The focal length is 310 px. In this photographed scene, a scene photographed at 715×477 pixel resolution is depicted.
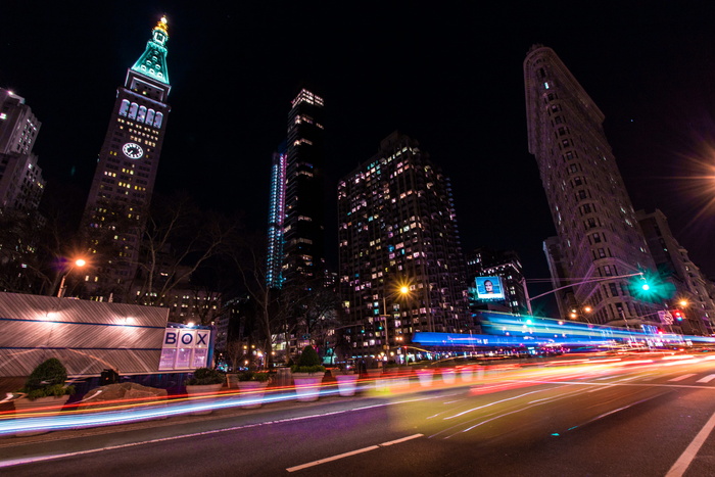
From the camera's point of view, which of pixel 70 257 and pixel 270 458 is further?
pixel 70 257

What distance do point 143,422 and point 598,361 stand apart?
43652mm

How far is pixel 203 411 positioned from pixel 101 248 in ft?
89.3

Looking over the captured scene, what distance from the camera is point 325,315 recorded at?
62.6m

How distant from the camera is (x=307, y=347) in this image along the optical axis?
17141 mm

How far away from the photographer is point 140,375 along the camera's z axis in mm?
19031

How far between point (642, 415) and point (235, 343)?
204 ft

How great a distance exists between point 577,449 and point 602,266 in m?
83.3

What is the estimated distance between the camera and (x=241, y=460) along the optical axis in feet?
19.0

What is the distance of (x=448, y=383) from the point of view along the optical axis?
19.7 metres

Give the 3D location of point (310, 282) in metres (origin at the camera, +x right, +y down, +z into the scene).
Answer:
(-6.57, 6.07, 42.66)

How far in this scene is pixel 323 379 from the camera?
60.1 ft

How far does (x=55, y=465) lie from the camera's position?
577 centimetres

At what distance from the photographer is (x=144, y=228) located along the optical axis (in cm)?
2761

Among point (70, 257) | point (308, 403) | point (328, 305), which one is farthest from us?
point (328, 305)

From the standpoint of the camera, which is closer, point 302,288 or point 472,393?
point 472,393

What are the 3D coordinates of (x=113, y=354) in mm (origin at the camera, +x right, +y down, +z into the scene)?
(-14646, 7001, 18547)

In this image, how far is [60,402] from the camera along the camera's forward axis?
9.03 metres

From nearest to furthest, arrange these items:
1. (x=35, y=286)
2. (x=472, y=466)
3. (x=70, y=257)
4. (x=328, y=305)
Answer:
(x=472, y=466)
(x=70, y=257)
(x=35, y=286)
(x=328, y=305)

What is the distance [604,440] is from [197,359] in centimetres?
2230

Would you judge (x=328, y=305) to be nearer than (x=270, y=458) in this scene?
No

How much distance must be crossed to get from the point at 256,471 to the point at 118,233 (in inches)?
1225

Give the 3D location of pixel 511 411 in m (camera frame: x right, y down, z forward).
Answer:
(4.71, 5.29, 9.46)
